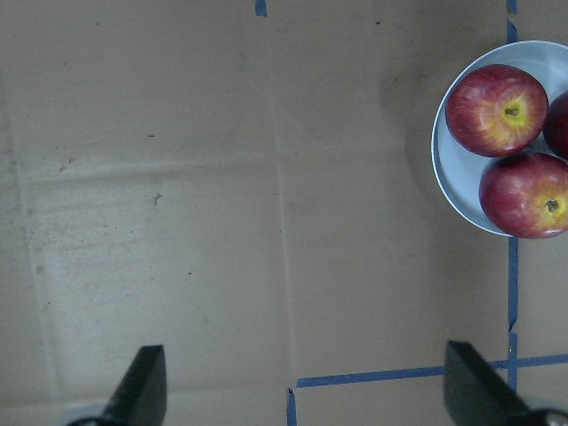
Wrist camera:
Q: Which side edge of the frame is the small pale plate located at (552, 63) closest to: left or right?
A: right
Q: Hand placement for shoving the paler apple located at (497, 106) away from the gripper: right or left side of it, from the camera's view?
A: left
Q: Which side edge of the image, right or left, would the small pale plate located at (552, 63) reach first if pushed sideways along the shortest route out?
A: right
